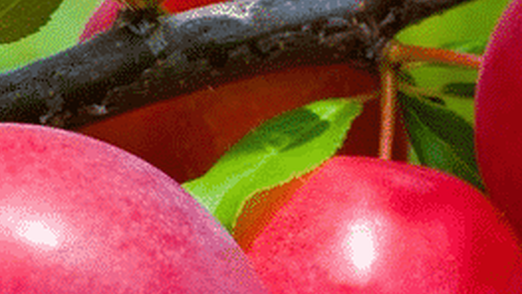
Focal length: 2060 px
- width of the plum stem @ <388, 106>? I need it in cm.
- It measures about 0.2cm.
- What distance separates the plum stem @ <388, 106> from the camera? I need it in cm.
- Roughly 25.9cm from the viewpoint.
